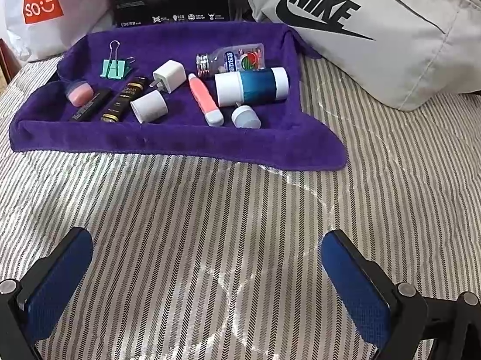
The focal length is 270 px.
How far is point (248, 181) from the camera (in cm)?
23.6
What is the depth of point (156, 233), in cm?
21.8
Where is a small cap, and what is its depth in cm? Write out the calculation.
Pixel: (149, 107)
Edges: (135, 114), (164, 100)
Apparent size = √((164 - 135)² + (114 - 100)²) = 32 px
Real size ≈ 3.4 cm
Distance from the camera = focal length · real size / apparent size = 270 · 3.4 / 32 = 28.7 cm
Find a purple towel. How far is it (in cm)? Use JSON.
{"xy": [290, 140], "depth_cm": 21.5}
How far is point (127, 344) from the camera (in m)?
0.160
